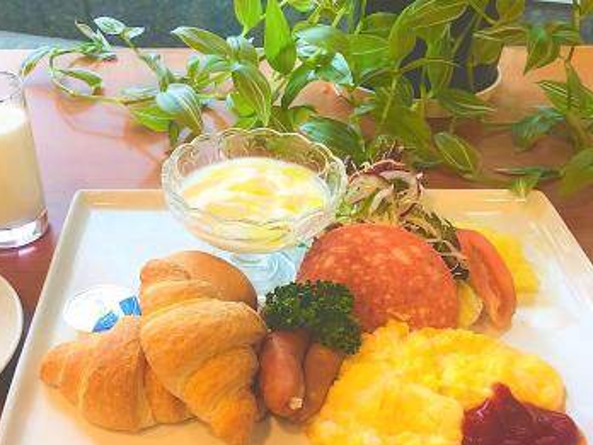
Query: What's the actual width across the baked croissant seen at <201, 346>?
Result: Approximately 0.056 m.
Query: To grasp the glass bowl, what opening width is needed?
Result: Approximately 0.099 m.
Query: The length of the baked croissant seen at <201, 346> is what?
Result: Approximately 0.094 m.
